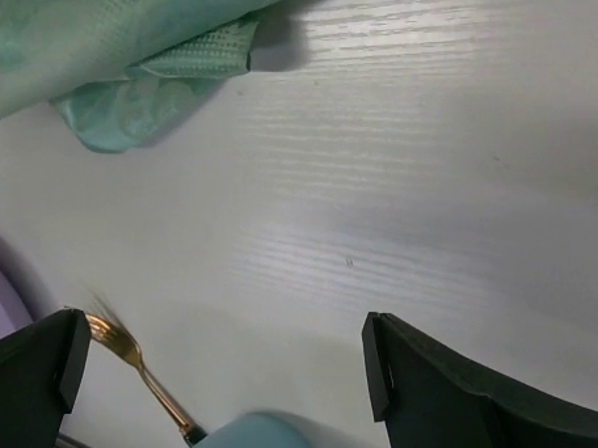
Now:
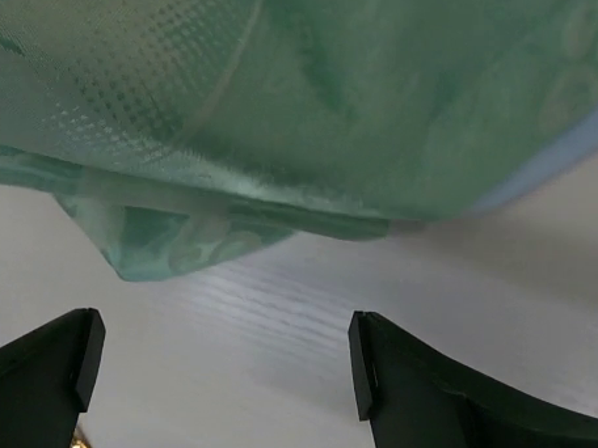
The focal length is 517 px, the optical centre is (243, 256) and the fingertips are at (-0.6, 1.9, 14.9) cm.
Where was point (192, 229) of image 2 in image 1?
[128, 87]
